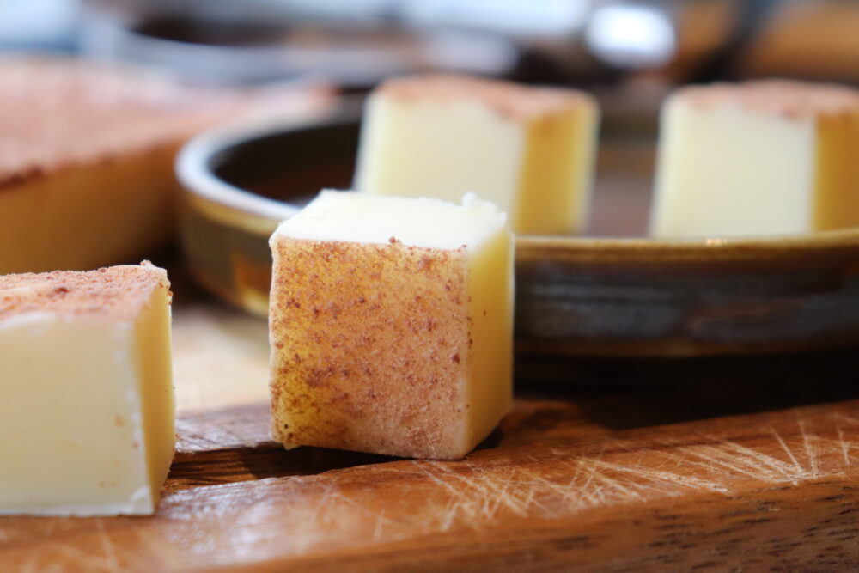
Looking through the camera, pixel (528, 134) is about 256 mm away.
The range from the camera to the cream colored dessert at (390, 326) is 178 mm.
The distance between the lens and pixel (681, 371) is 200 mm.
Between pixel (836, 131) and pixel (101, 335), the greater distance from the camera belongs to pixel (836, 131).
